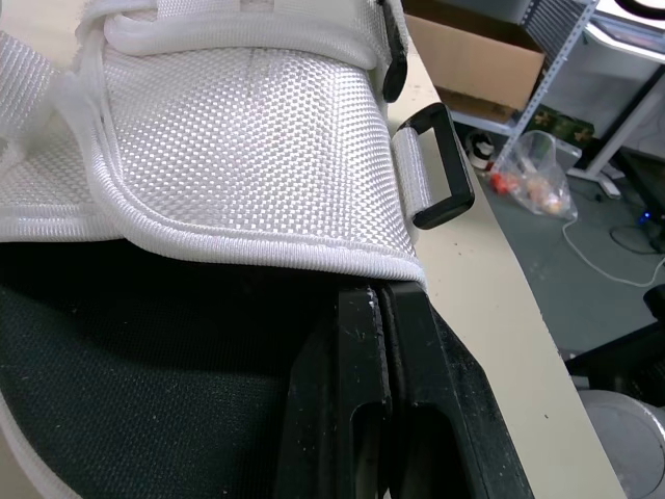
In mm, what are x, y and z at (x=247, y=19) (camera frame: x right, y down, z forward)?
(-20, -54, 94)

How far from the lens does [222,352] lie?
0.299 feet

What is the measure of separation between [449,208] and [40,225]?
0.282 ft

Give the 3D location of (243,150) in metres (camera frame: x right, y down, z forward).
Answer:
(-0.018, -0.020, 0.081)

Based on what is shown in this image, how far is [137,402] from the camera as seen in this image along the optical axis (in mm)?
81

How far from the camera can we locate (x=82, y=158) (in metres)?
0.08

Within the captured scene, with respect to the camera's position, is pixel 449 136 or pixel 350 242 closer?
pixel 350 242

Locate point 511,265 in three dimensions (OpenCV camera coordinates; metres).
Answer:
(0.071, 0.006, 0.162)

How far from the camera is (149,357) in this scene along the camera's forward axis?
8.8cm

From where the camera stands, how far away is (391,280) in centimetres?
7.9

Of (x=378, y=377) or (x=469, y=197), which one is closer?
(x=378, y=377)

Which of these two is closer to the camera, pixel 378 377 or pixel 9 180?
pixel 378 377

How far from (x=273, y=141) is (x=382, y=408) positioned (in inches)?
2.15

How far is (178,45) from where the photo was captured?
0.309 ft

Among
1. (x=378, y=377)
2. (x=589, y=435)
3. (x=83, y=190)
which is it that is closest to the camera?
(x=378, y=377)

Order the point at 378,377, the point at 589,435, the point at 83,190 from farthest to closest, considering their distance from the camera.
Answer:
the point at 589,435 → the point at 83,190 → the point at 378,377

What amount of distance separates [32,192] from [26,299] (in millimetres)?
24

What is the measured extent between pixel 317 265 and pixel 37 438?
0.198ft

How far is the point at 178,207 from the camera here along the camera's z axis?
0.242 feet

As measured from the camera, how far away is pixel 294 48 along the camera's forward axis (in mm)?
95

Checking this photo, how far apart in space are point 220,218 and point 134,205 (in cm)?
1.7

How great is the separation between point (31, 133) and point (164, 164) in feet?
0.13

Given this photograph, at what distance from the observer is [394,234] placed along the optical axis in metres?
0.08
